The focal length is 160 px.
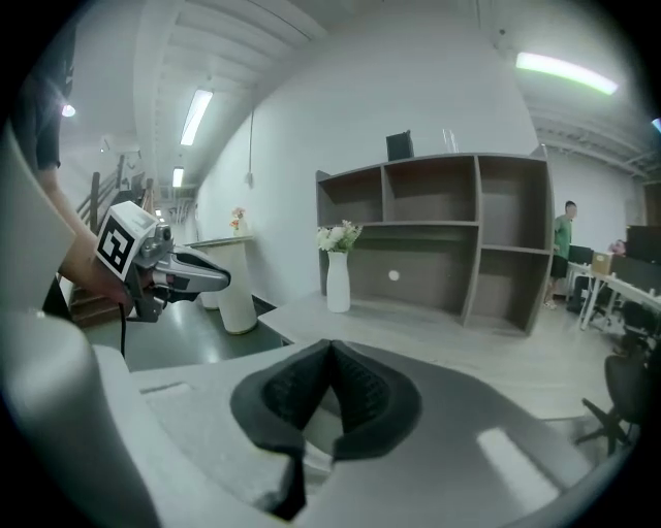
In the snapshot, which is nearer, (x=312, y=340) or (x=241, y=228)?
(x=312, y=340)

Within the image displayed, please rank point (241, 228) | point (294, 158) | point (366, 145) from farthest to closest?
point (241, 228) → point (294, 158) → point (366, 145)

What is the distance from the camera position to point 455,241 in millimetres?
509

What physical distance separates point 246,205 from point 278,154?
0.687m

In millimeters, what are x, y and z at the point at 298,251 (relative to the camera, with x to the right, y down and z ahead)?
(-234, -92, 1097)

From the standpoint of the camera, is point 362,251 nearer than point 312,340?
No

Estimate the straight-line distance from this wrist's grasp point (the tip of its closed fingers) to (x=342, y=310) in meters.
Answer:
0.529

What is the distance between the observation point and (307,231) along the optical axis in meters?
1.013

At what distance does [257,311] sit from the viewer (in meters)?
1.480

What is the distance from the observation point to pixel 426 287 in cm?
61.6

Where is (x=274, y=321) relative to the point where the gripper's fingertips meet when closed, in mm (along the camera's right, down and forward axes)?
(-212, 167, 449)

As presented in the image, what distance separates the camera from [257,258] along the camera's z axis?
4.861 ft

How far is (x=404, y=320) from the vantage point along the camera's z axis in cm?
53.2

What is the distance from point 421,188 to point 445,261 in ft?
1.018

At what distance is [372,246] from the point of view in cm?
74.3

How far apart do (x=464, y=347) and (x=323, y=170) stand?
104.3cm

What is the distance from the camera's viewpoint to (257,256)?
4.840ft

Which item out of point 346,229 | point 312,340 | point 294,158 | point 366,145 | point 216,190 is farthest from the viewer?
point 216,190

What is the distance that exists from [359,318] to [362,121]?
0.967 metres

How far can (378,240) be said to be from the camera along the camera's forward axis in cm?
71.8

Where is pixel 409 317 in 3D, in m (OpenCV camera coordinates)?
(0.302, 0.207, 0.549)

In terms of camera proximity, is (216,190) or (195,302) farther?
(216,190)

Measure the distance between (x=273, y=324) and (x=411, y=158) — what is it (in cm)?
76.8

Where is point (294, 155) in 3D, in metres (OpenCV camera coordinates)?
(-0.260, -0.774, 0.957)

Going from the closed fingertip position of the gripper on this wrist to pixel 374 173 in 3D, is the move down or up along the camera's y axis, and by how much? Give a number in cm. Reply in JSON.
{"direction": "up", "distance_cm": 42.0}

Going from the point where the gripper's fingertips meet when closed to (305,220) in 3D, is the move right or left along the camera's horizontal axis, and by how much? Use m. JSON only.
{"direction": "left", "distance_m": 0.169}

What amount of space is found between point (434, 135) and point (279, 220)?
1.113 meters
